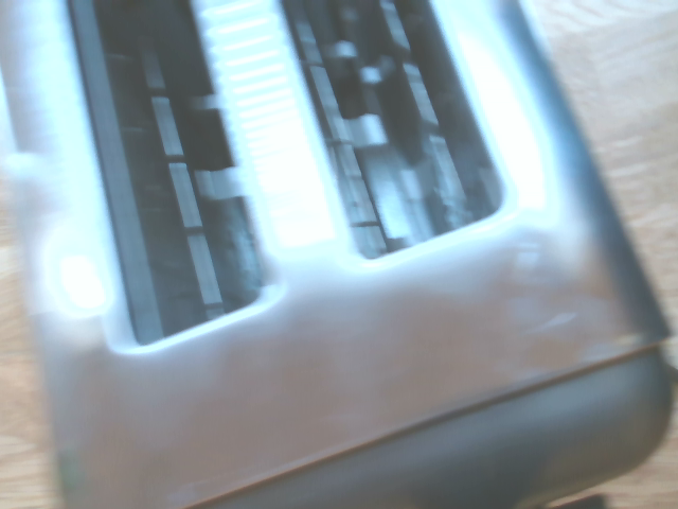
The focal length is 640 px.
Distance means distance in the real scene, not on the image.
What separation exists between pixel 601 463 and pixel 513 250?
4.8cm

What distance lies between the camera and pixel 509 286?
5.36 inches

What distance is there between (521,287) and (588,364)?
0.020 m

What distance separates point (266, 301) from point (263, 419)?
0.082 ft

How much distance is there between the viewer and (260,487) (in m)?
0.133

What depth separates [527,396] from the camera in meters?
0.132

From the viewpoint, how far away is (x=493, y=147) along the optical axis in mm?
146

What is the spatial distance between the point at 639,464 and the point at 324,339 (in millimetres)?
74

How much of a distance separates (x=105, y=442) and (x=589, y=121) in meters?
0.276

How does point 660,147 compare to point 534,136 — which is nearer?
point 534,136

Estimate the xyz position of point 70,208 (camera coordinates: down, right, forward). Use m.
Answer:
(-0.010, -0.067, 0.160)

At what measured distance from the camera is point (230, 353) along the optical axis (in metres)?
0.141

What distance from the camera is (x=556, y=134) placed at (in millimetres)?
147

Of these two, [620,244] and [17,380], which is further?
[17,380]

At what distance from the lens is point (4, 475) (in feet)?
1.092

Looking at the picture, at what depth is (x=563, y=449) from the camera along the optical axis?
0.435 feet

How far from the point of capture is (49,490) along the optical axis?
32.6cm

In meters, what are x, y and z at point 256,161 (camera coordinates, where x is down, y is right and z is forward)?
(-0.021, -0.020, 0.152)

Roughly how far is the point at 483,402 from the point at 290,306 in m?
0.045

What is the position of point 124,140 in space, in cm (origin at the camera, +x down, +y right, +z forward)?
(-3.0, -6.0, 18.1)
